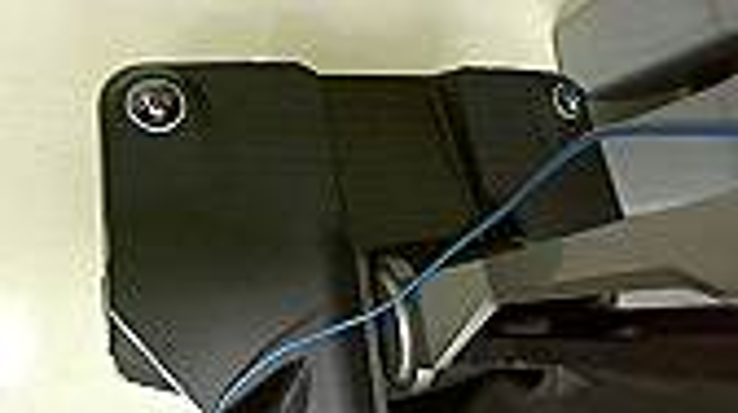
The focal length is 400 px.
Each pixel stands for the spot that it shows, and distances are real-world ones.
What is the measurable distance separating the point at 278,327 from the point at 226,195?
0.140 meters

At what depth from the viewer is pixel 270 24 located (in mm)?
750

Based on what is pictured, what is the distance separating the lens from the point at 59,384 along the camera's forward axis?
1.823ft

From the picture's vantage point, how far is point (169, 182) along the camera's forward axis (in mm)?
388

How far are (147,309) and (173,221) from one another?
0.271 feet

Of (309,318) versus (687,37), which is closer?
(309,318)

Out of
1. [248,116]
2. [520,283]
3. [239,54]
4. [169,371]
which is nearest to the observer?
[520,283]

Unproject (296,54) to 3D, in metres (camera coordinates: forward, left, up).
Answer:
(0.761, 0.137, 0.288)

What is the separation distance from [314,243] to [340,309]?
0.071 meters

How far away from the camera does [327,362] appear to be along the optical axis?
37.5 cm

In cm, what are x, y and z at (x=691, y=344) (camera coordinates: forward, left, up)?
(17.7, -14.3, -6.1)

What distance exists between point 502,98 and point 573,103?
116 millimetres

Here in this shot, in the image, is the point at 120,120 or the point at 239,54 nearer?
the point at 120,120

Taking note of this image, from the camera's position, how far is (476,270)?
0.981 feet

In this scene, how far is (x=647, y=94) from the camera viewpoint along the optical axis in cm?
97.2

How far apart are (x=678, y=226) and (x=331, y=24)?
74.2 cm

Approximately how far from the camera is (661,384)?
0.186 meters

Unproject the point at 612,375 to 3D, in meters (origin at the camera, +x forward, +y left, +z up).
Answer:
(0.206, -0.126, -0.087)

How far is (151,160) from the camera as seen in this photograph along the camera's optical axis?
38.6 cm

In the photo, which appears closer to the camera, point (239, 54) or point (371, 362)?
point (371, 362)

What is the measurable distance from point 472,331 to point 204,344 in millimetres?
237

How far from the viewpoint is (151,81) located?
1.280ft

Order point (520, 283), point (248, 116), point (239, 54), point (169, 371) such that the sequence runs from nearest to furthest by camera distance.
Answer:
point (520, 283)
point (169, 371)
point (248, 116)
point (239, 54)
